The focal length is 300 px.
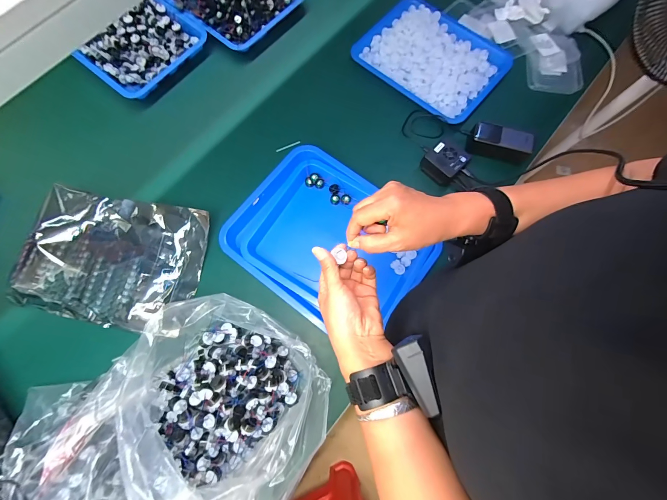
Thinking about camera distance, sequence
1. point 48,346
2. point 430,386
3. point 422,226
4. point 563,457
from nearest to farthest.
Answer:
1. point 563,457
2. point 430,386
3. point 422,226
4. point 48,346

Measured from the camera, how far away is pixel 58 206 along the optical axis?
613 mm

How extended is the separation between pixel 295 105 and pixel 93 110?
0.472 meters

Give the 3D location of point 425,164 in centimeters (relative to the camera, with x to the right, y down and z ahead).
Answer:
(20.2, -18.8, 65.0)

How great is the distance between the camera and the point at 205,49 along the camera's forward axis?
72.5 cm

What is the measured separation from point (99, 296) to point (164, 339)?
16.0cm

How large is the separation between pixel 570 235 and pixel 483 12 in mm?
784

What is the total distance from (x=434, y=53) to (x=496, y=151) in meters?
0.286

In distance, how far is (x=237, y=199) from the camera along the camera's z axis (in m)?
0.786

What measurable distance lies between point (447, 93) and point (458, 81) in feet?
0.137

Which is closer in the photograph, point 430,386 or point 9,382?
point 430,386

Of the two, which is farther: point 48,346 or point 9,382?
point 48,346

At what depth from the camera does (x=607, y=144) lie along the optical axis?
74.97 inches

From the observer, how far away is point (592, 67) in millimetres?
750

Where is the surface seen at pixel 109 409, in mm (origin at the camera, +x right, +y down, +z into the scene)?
(-354, 253, 469)

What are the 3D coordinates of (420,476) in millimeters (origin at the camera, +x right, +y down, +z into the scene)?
(72, 189, 246)

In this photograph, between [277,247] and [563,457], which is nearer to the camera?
[563,457]

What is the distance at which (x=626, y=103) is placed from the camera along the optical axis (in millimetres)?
804

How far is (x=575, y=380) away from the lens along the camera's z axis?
0.561ft

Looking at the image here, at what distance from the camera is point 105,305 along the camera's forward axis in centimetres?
57.6

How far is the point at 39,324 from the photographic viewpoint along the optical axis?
67.3cm

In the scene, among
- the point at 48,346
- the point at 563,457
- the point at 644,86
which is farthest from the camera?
the point at 644,86

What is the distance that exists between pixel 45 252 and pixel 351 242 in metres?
0.607
